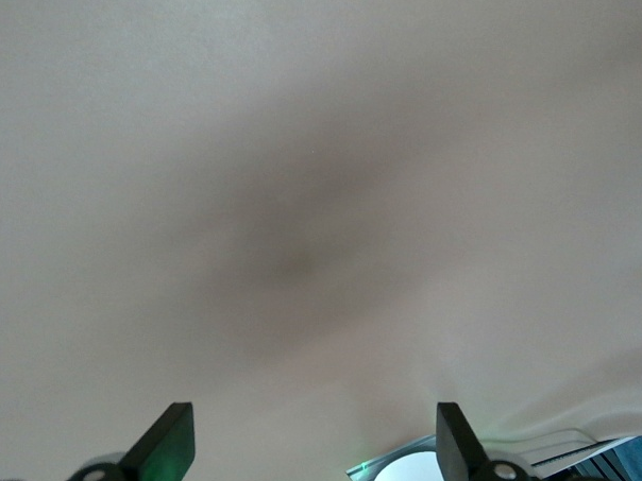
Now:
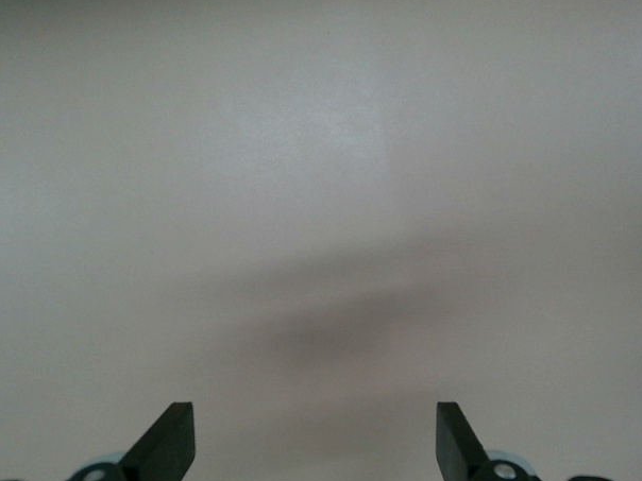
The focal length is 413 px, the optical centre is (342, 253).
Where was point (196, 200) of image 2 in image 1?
[23, 140]
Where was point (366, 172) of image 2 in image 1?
[238, 42]
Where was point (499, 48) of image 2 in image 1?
out of view
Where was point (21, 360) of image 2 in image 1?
out of view
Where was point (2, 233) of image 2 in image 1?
out of view
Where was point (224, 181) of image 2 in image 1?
[49, 103]
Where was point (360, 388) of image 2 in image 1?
[313, 301]
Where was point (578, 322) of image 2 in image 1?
[539, 167]
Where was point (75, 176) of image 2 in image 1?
out of view
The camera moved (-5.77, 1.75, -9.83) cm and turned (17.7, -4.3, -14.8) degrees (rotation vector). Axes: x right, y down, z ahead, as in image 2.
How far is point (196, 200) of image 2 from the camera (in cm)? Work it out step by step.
In image 1: (23, 140)
Lens distortion: small
Without the rotation = (23, 140) rotated by (-17.7, 4.3, 14.8) degrees = (105, 206)
Parallax in x = 105 − 196 = -91 px
Pixels from centre = 105 − 342 = -237 px
Depth = (focal length × move right − pixels from centre × move ahead) ÷ parallax = (413 × (-5.77) − (-237) × (-9.83)) ÷ (-91) = (-2383.01 − 2329.71) ÷ (-91) = -4712.72 ÷ (-91) = 51.8 cm
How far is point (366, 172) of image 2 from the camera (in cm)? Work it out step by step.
In image 1: (238, 42)
Lens distortion: small
Without the rotation = (238, 42) rotated by (-17.7, 4.3, 14.8) degrees = (314, 172)
Parallax in x = 314 − 366 = -52 px
Pixels from centre = 314 − 342 = -28 px
Depth = (focal length × move right − pixels from centre × move ahead) ÷ parallax = (413 × (-5.77) − (-28) × (-9.83)) ÷ (-52) = (-2383.01 − 275.24) ÷ (-52) = -2658.25 ÷ (-52) = 51.1 cm
